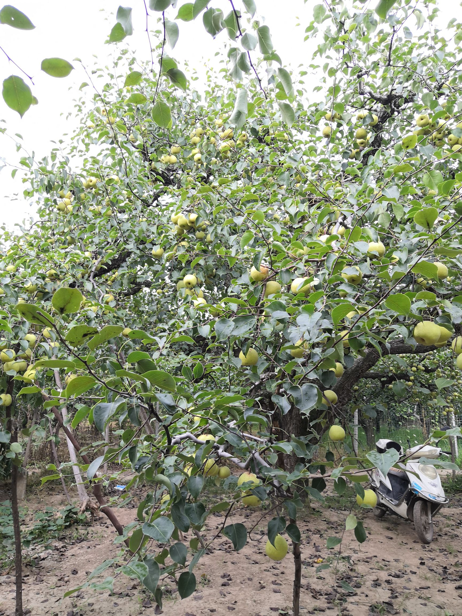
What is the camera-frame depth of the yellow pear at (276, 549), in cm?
139.8
